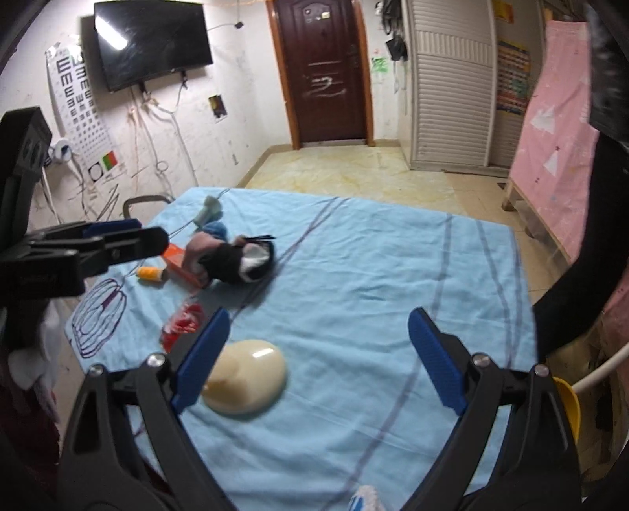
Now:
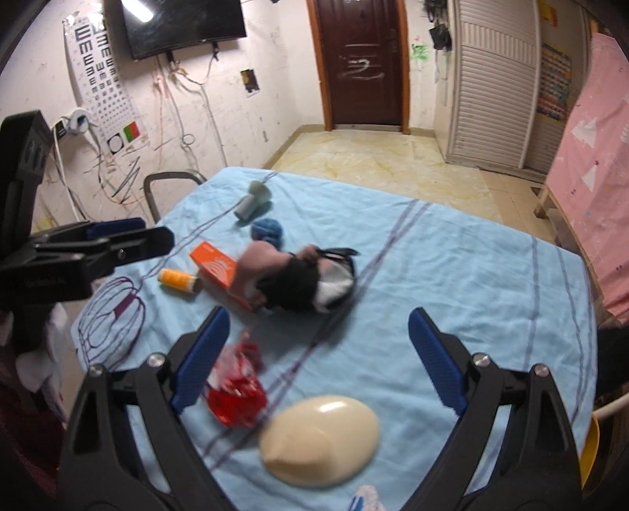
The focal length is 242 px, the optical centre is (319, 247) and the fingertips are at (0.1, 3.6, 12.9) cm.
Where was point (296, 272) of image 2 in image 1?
[226, 252]
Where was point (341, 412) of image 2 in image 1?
[255, 350]
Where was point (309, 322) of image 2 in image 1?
[241, 291]
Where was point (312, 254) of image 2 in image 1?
[241, 241]
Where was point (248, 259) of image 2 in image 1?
[192, 244]
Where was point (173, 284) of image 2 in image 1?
[147, 277]
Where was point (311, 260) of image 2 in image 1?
[237, 244]
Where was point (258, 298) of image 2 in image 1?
[202, 273]
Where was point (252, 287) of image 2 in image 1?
[196, 264]
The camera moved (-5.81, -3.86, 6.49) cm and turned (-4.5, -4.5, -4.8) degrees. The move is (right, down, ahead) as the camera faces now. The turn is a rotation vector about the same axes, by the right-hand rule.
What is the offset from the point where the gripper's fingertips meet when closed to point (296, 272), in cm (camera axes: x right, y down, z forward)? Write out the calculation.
Match in image 1: (226, 252)
Lens distortion: too large to triangulate
Depth ≈ 16.6 cm
Right of the camera = (x - centre x) · depth / focal length = (296 - 319) · 16.6 / 242 = -1.6 cm
Down from the camera = (y - centre y) · depth / focal length = (272 - 247) · 16.6 / 242 = 1.7 cm
From the fingertips = (right, down, depth) - fingertips = (-1.6, 1.7, 16.6) - (0.1, 3.6, 12.9) = (-1.7, -1.9, 3.7) cm
Between the fingers? no
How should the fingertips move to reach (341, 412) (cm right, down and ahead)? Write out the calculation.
Match in image 1: (255, 350)
Lens distortion: too large to triangulate
Depth ≈ 12.7 cm
Right of the camera ≈ 1.4 cm
Down from the camera ≈ 10.5 cm
From the fingertips = (right, down, depth) - fingertips = (1.4, 10.5, 12.7) - (0.1, 3.6, 12.9) = (1.3, 6.9, -0.2) cm
Between the fingers? no
